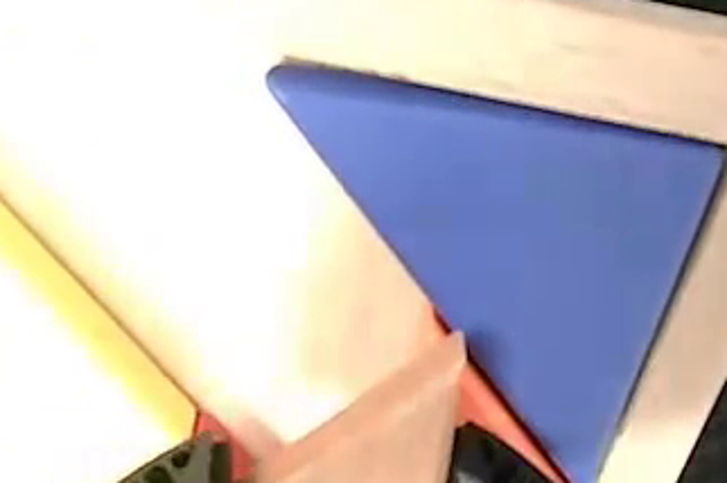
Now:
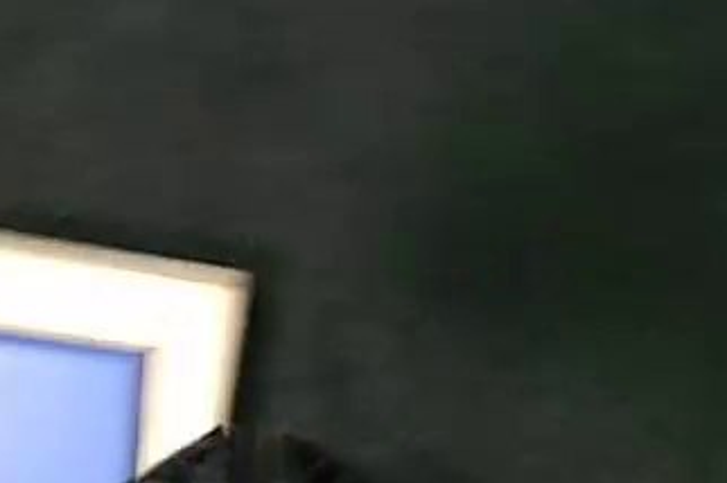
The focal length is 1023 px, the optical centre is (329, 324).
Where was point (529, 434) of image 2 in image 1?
out of view
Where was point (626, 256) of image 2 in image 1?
out of view
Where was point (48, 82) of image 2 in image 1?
out of view
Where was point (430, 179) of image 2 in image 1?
out of view
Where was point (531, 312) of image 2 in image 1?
out of view
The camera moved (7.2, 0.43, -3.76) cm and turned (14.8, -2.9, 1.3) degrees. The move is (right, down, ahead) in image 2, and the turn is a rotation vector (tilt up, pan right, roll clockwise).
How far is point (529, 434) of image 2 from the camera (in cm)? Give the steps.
Same point in image 1: out of view, so can't triangulate
Depth by eye ≈ 15.7 cm
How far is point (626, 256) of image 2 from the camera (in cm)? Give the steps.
Same point in image 1: out of view, so can't triangulate
Depth by eye ≈ 14.8 cm
